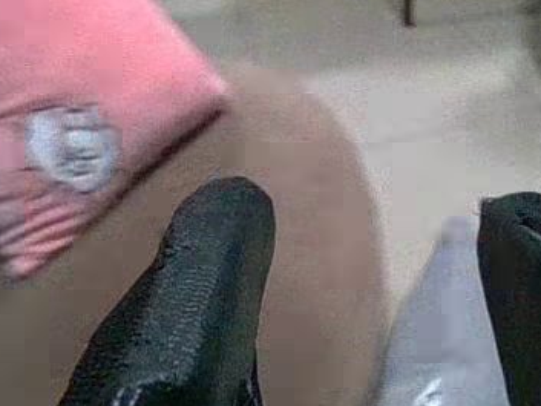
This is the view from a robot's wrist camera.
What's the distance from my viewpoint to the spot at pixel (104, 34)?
53.2 cm.

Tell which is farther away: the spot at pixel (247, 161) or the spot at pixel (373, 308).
The spot at pixel (247, 161).

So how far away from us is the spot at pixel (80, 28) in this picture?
51.5 cm.

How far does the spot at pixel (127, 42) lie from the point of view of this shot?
55.1 cm.

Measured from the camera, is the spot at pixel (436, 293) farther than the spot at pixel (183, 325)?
Yes.

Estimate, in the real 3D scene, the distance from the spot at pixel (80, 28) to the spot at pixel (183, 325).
49.6 cm.

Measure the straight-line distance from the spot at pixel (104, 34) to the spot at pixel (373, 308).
31.8 cm.

